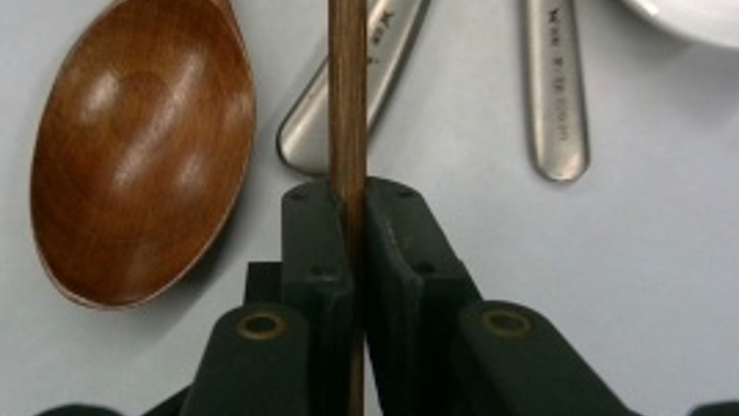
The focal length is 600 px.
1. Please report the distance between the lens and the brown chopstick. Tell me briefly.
3.5 inches.
